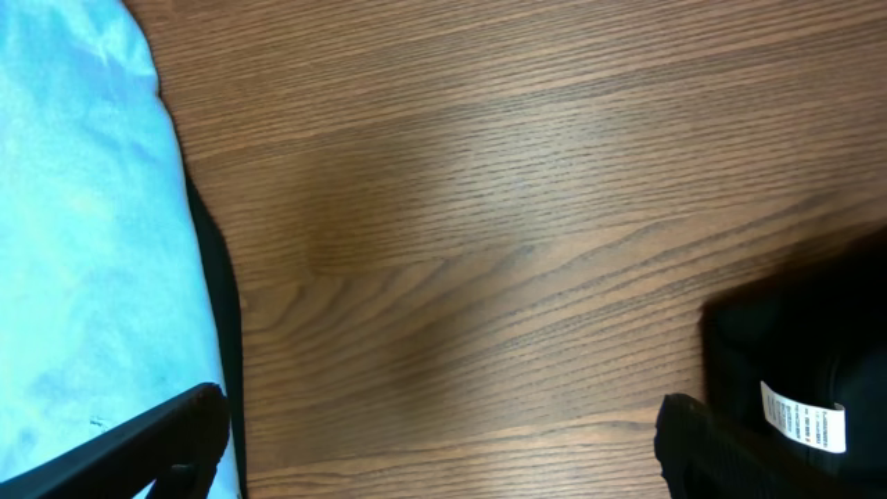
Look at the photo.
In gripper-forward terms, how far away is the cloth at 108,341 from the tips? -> approx. 15.1 centimeters
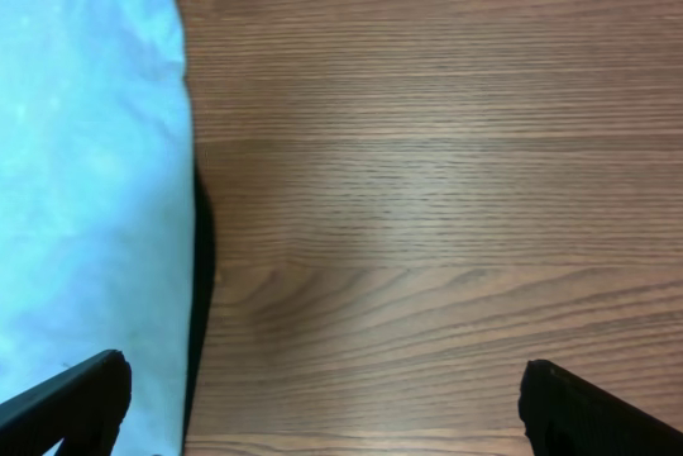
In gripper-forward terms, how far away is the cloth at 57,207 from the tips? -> approx. 17.5 centimeters
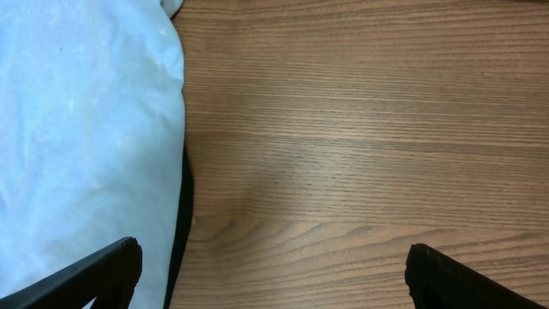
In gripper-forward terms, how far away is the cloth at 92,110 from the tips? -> approx. 18.1 centimeters
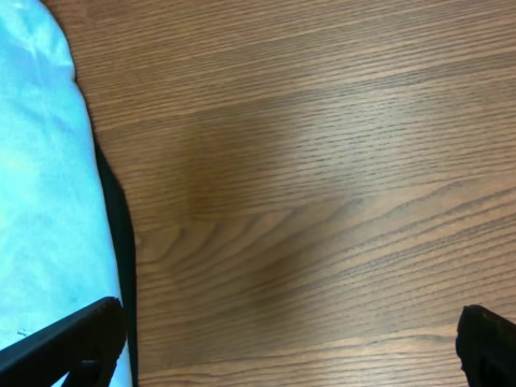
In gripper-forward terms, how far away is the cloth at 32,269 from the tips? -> approx. 15.0 centimeters
